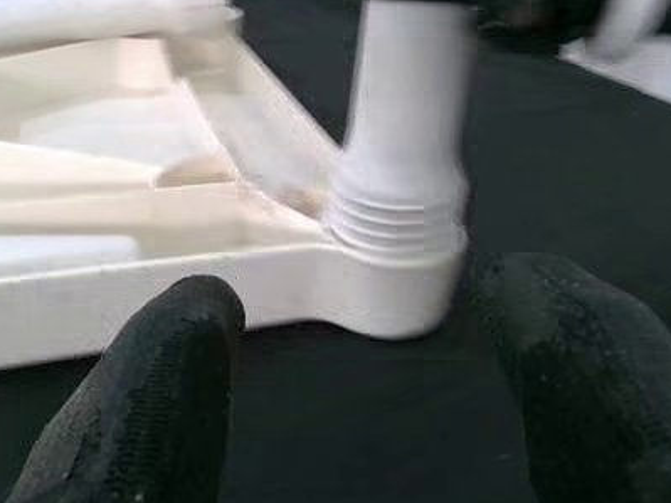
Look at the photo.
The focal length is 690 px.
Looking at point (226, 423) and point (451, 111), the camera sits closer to point (226, 423).
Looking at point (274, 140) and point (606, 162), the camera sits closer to point (274, 140).
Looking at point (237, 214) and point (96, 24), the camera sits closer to point (237, 214).
